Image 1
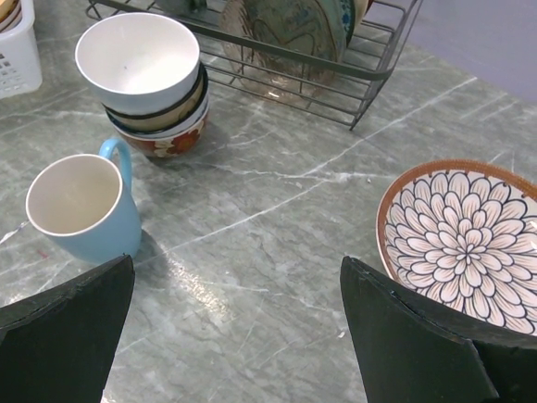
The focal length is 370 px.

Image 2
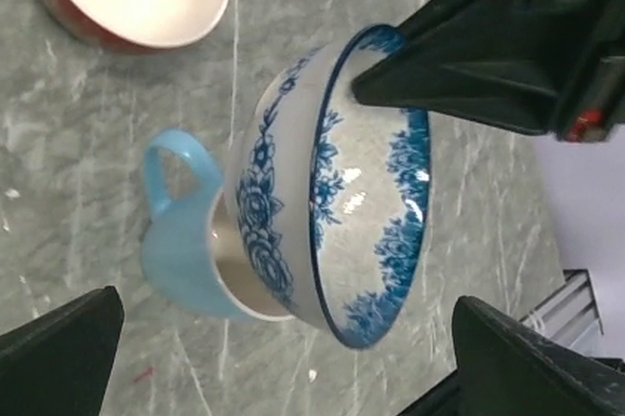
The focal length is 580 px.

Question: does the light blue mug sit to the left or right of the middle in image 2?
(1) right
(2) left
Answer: (2) left

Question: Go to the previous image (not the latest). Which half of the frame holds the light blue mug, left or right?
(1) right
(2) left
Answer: (2) left

